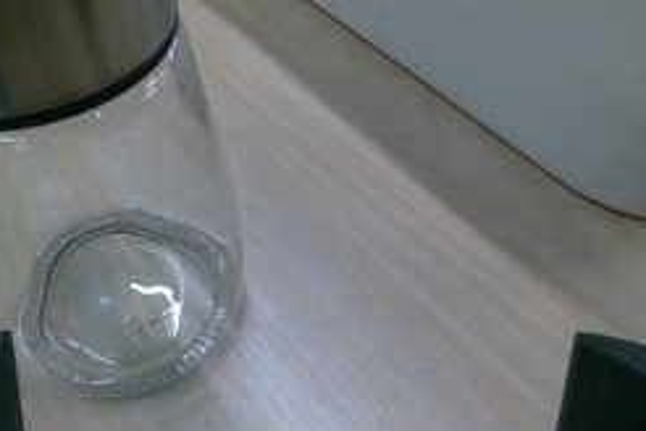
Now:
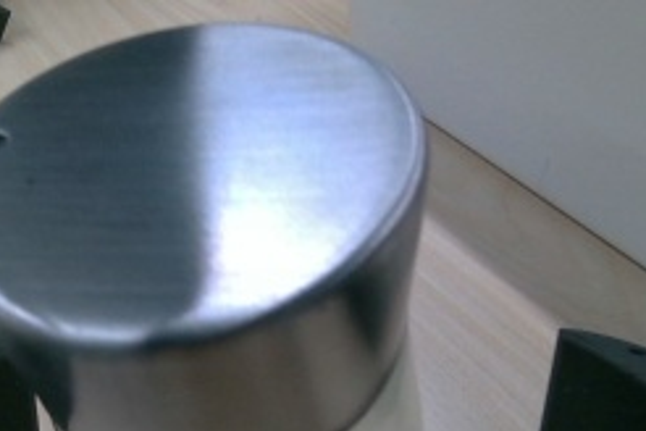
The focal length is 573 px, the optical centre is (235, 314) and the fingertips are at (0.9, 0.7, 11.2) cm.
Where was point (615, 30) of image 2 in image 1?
out of view
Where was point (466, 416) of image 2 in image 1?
[297, 220]
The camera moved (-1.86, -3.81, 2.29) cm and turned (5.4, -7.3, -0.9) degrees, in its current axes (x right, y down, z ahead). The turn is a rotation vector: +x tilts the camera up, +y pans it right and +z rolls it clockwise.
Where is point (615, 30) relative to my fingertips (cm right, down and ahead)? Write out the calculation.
Match in image 1: out of view, so can't triangulate
Depth by eye ≈ 13.9 cm
Right of the camera = (x - centre x) × depth / focal length = (615 - 235) × 13.9 / 573 = 9.2 cm
Down from the camera = (y - centre y) × depth / focal length = (30 - 314) × 13.9 / 573 = -6.9 cm
Offset = (right, down, depth) - fingertips = (9.2, -6.9, 13.9) - (0.9, 0.7, 11.2) = (8.3, -7.6, 2.7) cm
Would closing now pinch that exact spot? no
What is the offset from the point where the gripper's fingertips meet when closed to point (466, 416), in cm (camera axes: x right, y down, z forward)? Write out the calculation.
Match in image 1: (297, 220)
Lens distortion: small
Corrected for the turn = (297, 220) rotated by (-5.4, 7.3, 0.9) degrees = (372, 275)
Disparity in y = 275 - 416 = -141 px
Pixels from centre = 275 - 314 = -39 px
Depth = (focal length × move down - pixels from centre × move ahead) / disparity = (573 × (-3.81) - (-39) × 2.29) / (-141) = (-2183.13 - (-89.31)) / (-141) = -2093.82 / (-141) = 14.8 cm
Right of the camera = (x - centre x) × depth / focal length = (466 - 235) × 14.8 / 573 = 6.0 cm
Down from the camera = (y - centre y) × depth / focal length = (416 - 314) × 14.8 / 573 = 2.6 cm
Offset = (right, down, depth) - fingertips = (6.0, 2.6, 14.8) - (0.9, 0.7, 11.2) = (5.1, 1.9, 3.6) cm
Would closing now pinch that exact spot? no
